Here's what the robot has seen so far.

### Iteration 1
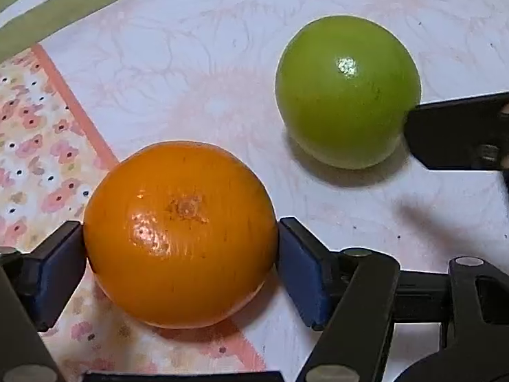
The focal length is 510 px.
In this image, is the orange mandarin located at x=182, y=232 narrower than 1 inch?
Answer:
No.

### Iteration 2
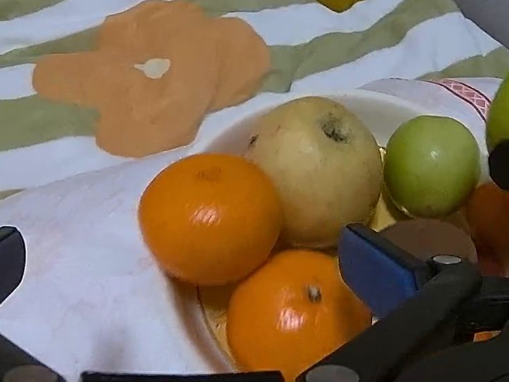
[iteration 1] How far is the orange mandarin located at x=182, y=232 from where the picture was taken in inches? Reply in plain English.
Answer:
5.1 inches from the camera.
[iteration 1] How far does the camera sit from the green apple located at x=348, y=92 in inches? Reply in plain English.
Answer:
Roughly 6.2 inches from the viewpoint.
